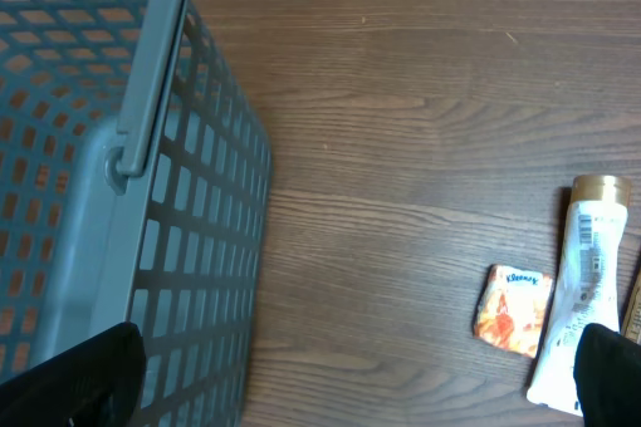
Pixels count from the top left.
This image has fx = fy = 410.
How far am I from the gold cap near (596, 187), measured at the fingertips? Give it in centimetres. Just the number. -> 34.9
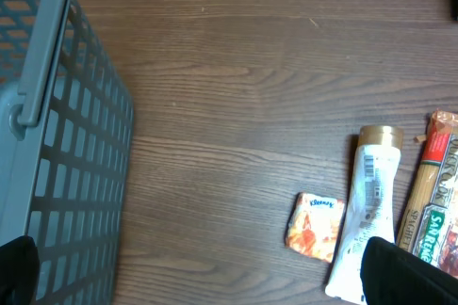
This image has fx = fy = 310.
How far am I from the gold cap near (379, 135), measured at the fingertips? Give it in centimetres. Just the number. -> 34.9
